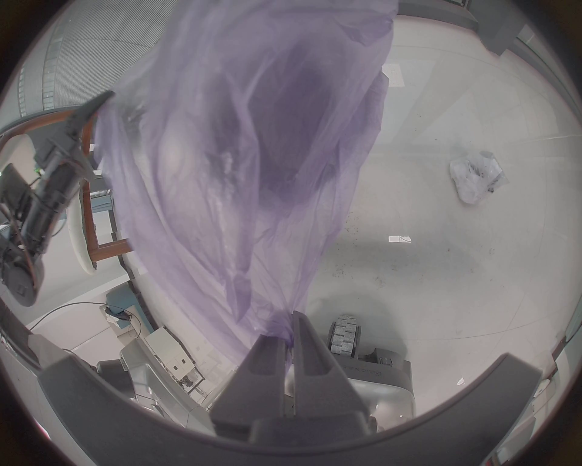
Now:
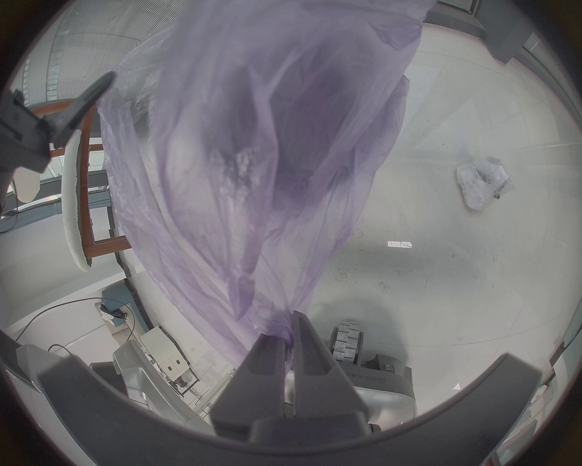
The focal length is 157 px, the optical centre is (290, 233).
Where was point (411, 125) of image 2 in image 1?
[403, 121]
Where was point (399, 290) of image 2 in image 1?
[395, 285]
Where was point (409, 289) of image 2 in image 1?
[406, 283]
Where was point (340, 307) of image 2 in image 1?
[338, 302]
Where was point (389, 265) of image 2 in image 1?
[385, 260]
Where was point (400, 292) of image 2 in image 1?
[396, 287]
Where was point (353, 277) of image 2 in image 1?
[349, 272]
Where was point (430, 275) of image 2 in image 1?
[426, 269]
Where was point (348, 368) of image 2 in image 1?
[345, 361]
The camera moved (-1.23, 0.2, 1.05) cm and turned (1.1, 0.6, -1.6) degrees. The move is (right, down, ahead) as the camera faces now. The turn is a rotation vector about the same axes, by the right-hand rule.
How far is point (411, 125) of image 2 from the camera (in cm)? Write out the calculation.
Match in image 1: (403, 121)
Lens distortion: too large to triangulate
Estimated depth: about 23.2 cm
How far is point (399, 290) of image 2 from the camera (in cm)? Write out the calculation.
Match in image 1: (395, 285)
Lens distortion: too large to triangulate
Estimated depth: about 32.2 cm
